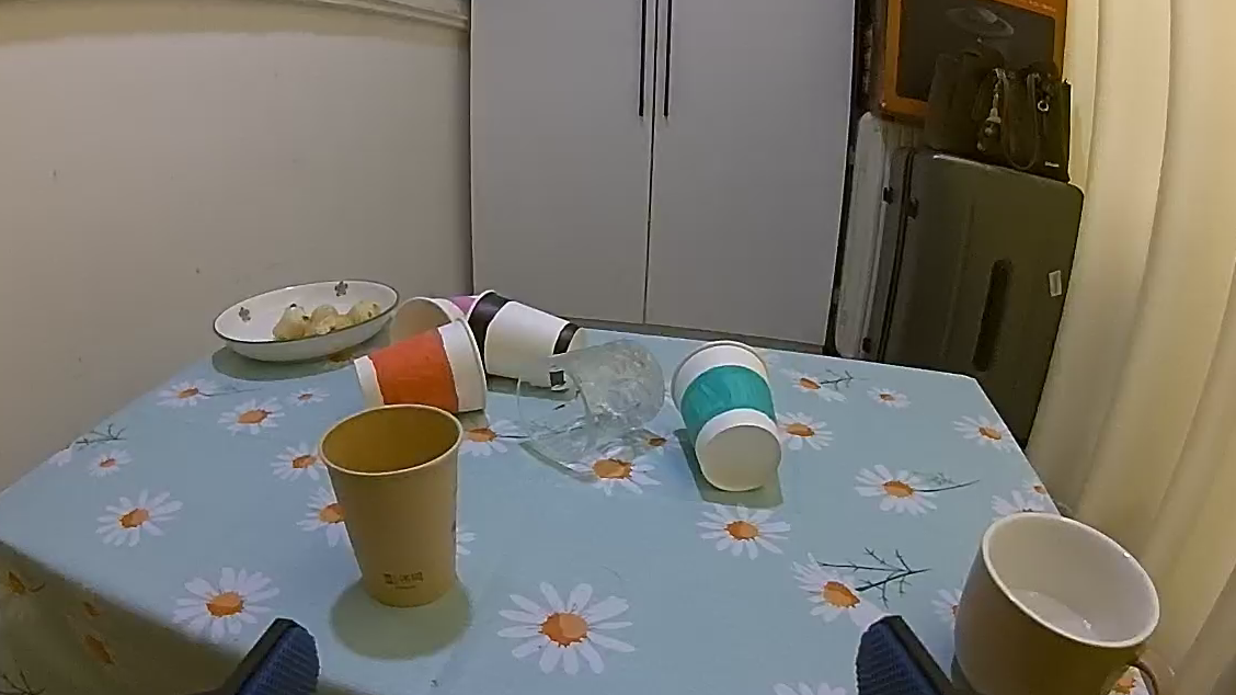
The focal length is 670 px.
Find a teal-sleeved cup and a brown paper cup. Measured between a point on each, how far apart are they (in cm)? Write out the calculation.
Teal-sleeved cup: at (721, 389), depth ~ 44.0 cm
Brown paper cup: at (386, 527), depth ~ 30.6 cm
Difference across the image ~ 19.9 cm
Depth difference = 44.0 - 30.6 = 13.4 cm
Straight-line distance = sqrt(difference across the image**2 + depth difference**2) = sqrt(19.9**2 + 13.4**2) = 24.0 cm
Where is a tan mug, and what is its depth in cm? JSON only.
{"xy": [1038, 582], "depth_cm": 29.1}
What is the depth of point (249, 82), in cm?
91.5
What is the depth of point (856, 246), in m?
1.560
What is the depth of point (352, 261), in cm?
135.8
